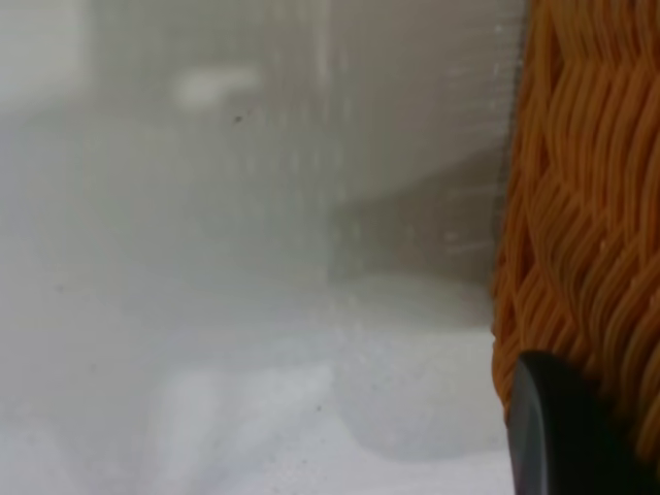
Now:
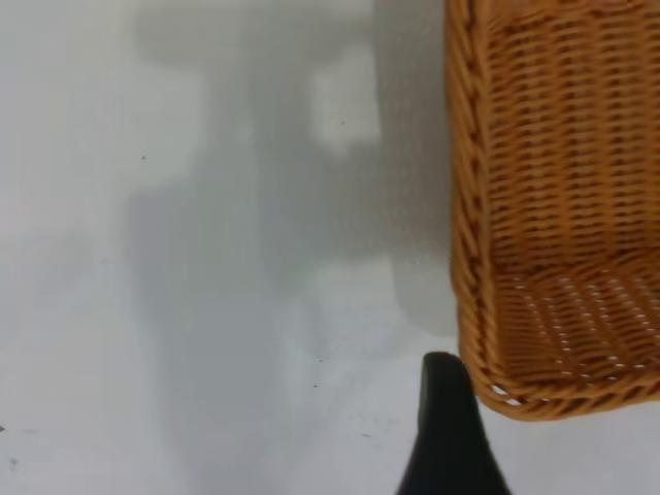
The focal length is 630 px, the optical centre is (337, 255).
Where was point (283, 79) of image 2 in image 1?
out of view
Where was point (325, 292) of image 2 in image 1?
[182, 417]
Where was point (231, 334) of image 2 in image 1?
out of view
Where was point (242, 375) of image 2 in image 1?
out of view
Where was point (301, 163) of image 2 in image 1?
[148, 175]
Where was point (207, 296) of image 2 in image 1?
out of view
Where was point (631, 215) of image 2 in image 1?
out of view
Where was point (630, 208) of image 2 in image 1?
out of view
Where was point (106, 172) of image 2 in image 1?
out of view
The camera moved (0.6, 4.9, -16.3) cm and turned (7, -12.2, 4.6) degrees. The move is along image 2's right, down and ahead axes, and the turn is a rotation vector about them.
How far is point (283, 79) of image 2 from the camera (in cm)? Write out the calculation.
Same point in image 1: out of view, so can't triangulate
Depth by eye: about 31.3 cm
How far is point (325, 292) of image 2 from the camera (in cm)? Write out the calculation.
Same point in image 1: (182, 417)
Lens distortion: small
Corrected for the turn = (182, 417) rotated by (-7, 12.2, -4.6) degrees = (332, 503)
Shift in y = 503 - 292 = 211 px
Pixels from centre = 503 - 255 = 248 px
Depth = (focal length * move down - pixels from centre * move ahead) / shift = (630 * 4.9 - 248 * (-16.3)) / 211 = (3087 - (-4042.4)) / 211 = 7129.4 / 211 = 33.8 cm
